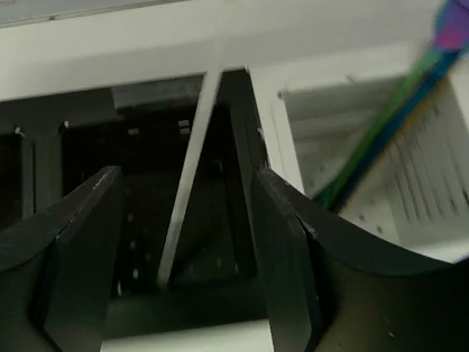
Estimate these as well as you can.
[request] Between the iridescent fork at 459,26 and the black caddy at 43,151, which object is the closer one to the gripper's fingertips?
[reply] The black caddy.
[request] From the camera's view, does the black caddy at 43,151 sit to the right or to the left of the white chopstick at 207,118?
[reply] Left.
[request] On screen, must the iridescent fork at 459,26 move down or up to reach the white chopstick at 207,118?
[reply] Down.
